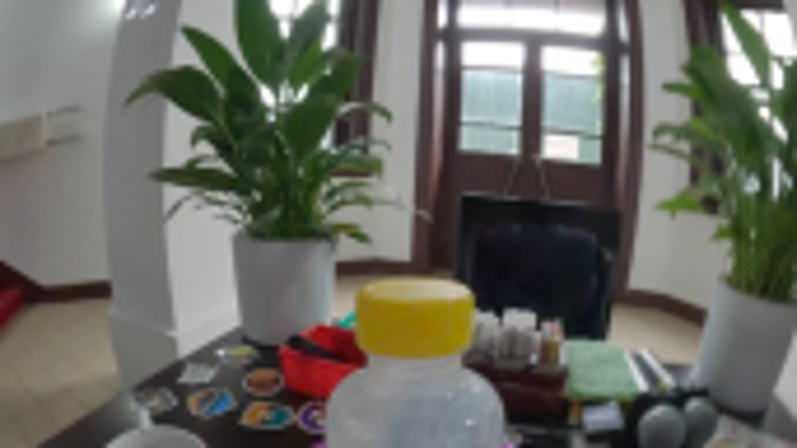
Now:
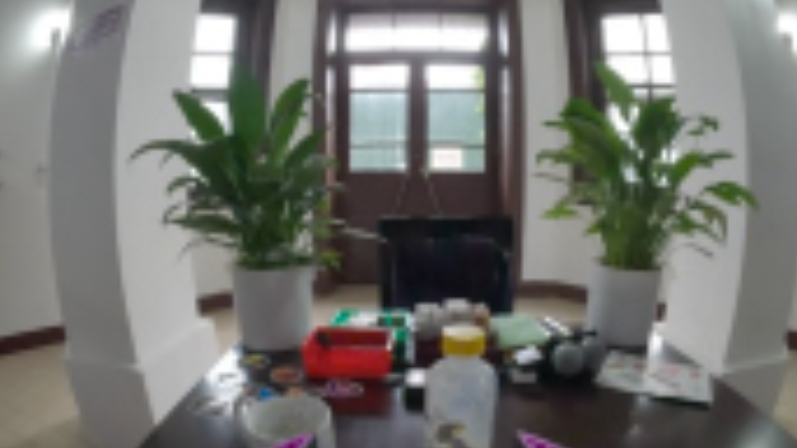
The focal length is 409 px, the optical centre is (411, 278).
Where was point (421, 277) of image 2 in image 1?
[502, 272]
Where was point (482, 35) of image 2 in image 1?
[600, 19]
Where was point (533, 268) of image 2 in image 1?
[642, 276]
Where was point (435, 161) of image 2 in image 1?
[549, 148]
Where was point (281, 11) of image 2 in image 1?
out of view
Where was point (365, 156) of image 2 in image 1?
[476, 137]
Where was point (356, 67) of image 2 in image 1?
[468, 44]
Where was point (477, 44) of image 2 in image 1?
[595, 29]
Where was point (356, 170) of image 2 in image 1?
[466, 150]
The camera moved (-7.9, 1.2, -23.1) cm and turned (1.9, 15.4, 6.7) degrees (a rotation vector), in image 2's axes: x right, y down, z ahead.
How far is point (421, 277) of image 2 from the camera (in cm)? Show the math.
Match in image 1: (502, 272)
Lens distortion: small
Corrected for the turn = (502, 272) rotated by (-1.9, -15.4, -6.7) degrees = (390, 282)
Parallax in x = 390 - 421 = -31 px
Pixels from centre = 390 - 411 = -21 px
Depth = (focal length * move right - pixels from centre * move ahead) / parallax = (409 * (-7.9) - (-21) * (-23.1)) / (-31) = (-3231.1 - 485.1) / (-31) = -3716.2 / (-31) = 119.9 cm
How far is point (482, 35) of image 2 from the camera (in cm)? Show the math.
Match in image 1: (600, 19)
Lens distortion: too large to triangulate
Depth by eye ≈ 346.3 cm
